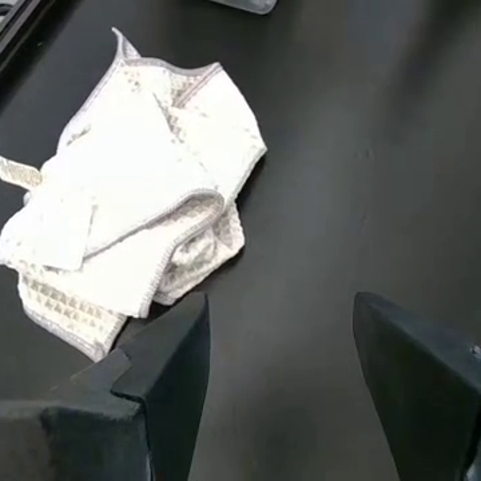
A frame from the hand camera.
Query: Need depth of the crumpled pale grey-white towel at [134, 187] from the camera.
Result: 10.9 in.
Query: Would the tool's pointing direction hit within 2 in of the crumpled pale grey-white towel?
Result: No.
